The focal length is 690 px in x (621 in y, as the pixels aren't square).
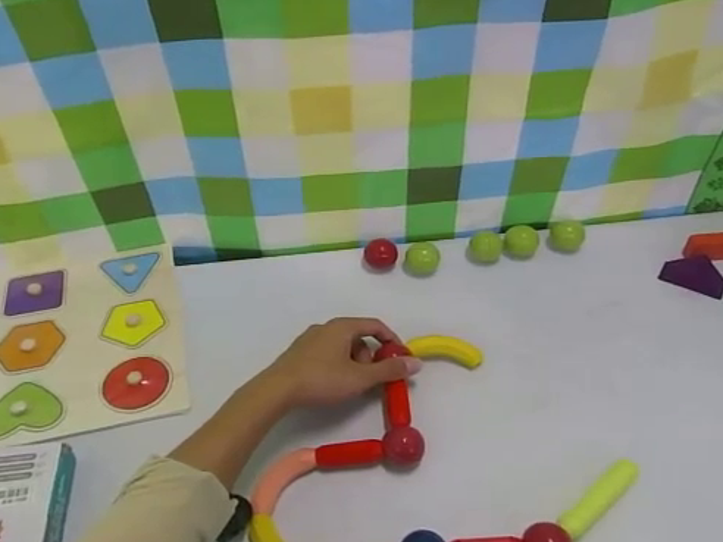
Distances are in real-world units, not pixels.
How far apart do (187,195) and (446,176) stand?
0.259 meters

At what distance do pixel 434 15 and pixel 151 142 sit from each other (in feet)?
0.932

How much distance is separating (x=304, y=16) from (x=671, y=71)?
0.331 meters

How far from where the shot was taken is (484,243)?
70.4 cm

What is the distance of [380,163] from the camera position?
64.3 centimetres

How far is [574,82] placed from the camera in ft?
1.944

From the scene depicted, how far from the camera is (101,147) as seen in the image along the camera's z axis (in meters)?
0.614

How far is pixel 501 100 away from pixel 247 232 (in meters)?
0.297

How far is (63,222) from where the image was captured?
68.2cm

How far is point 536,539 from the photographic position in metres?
0.497

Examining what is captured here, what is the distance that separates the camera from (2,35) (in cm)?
50.6

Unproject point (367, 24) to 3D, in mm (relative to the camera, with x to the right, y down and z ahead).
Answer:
(5, -215, 527)

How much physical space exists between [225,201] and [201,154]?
67 mm

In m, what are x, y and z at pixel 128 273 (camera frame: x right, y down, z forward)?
(-0.242, 0.002, 0.709)

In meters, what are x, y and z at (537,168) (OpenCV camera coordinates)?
(0.172, -0.112, 0.677)

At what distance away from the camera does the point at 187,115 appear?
60.4 cm

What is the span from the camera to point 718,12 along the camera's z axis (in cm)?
57.1
